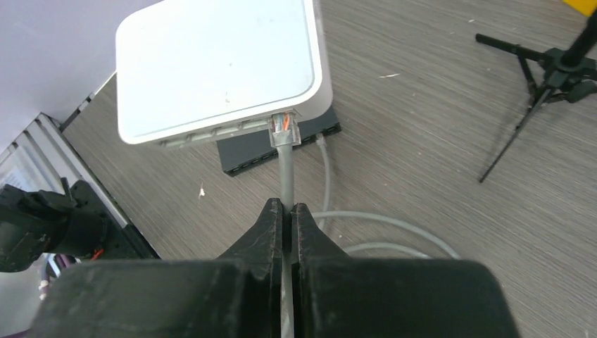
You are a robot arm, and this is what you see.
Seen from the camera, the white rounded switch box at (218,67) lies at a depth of 13.1 centimetres.
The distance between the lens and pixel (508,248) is 29.3 centimetres.
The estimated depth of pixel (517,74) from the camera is 34.5 centimetres.
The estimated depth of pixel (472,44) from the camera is 37.3 centimetres.
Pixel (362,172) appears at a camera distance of 35.9 centimetres.
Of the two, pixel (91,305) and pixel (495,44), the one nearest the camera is pixel (91,305).
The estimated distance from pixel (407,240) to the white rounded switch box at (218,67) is 27.0 centimetres.
